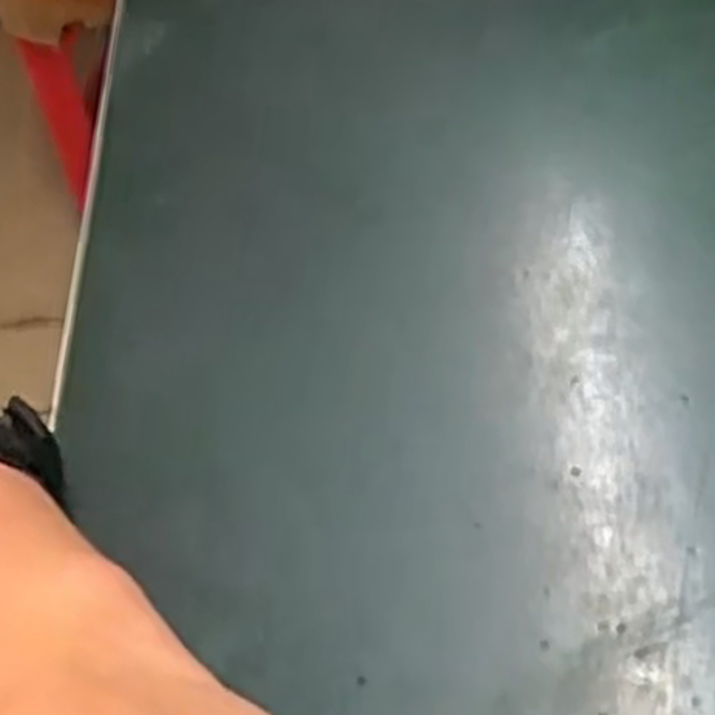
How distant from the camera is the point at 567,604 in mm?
234

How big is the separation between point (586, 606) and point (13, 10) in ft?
2.986

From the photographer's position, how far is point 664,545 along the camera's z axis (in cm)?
23.7

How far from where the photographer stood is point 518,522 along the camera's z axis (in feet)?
0.814

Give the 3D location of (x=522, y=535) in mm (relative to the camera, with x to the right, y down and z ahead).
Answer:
(37, 39, 246)

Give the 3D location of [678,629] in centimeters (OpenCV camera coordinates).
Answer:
(6.6, 5.5, 22.7)

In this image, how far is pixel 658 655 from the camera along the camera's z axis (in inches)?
8.86

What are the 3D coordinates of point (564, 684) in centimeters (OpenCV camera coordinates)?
(4.2, 6.5, 22.6)

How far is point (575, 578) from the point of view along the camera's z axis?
23.6 centimetres

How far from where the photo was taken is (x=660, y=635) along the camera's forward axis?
0.227 m

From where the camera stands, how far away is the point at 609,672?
0.225 m

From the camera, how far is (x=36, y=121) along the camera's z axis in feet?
5.509

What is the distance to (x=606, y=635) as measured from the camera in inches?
9.01
